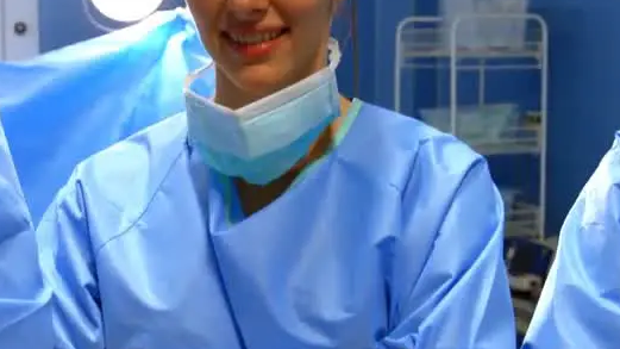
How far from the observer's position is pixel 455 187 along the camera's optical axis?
51.6 inches

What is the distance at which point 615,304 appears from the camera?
1267 millimetres

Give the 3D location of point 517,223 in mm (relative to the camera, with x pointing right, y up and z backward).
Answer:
(694, -165, -3958)

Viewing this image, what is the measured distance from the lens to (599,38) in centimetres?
379

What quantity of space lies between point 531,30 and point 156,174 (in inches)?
111

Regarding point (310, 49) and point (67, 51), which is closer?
point (310, 49)

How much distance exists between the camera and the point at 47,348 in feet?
3.86

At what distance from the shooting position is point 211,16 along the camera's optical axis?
1332 millimetres

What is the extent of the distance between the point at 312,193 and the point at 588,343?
0.34 meters

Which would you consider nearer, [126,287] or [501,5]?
[126,287]

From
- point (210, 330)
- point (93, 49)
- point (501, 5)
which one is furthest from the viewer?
point (501, 5)

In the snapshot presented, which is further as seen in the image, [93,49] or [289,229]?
[93,49]

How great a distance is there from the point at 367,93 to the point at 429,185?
3.54 m

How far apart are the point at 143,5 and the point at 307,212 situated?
1.06 metres

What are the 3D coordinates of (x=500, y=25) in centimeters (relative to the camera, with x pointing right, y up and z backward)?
(62, 48, -384)

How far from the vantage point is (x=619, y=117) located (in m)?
3.73

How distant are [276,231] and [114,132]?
814mm

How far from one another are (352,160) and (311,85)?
10 centimetres

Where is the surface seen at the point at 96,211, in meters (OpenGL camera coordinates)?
(-0.25, -0.04, -1.35)

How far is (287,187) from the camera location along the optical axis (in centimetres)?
136

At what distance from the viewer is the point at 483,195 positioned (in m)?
1.32

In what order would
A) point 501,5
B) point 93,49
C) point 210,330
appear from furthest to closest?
point 501,5, point 93,49, point 210,330

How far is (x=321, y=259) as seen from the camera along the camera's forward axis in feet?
4.25
